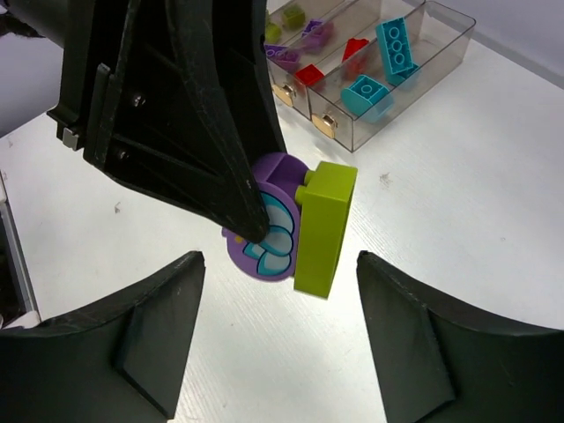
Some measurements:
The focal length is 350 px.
Report the depth value at the lime brick seen at (324, 227).
A. 2.9in
B. 12.7in
C. 6.1in
C.
Compare the depth of the containers seen at (423, 84) and the purple brick seen at (269, 242); which is closer to the camera?
A. the purple brick
B. the containers
A.
So how far away from us is pixel (485, 283) in this picture?
A. 13.7in
B. 22.6in
A.
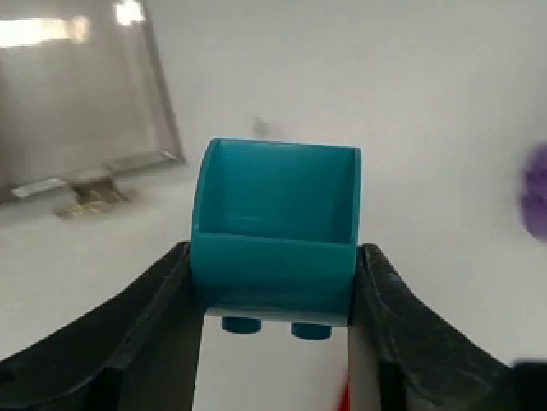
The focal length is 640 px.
Report the depth value at the teal brick seen at (275, 217).
A. 8.4in
B. 5.7in
B.
So how far away from us is pixel (349, 15) in this picture?
A. 13.9in
B. 9.0in
C. 5.8in
A.
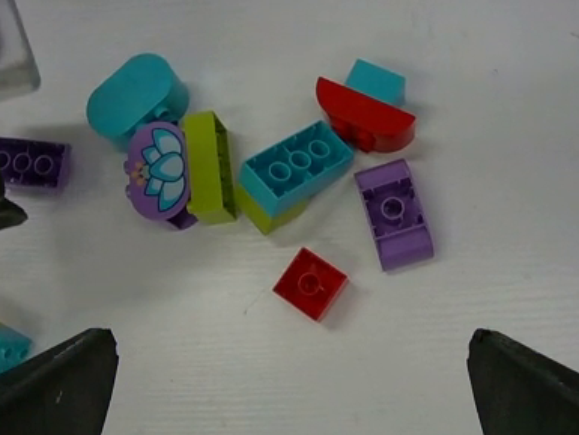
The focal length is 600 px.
Report the depth value at the teal-blue brick seen at (297, 167).
A. 13.5in
B. 29.3in
C. 63.6in
D. 138.3in
A.
So how far away from us is the small red square brick seen at (310, 280) in this picture?
A. 13.5in
B. 28.0in
A.
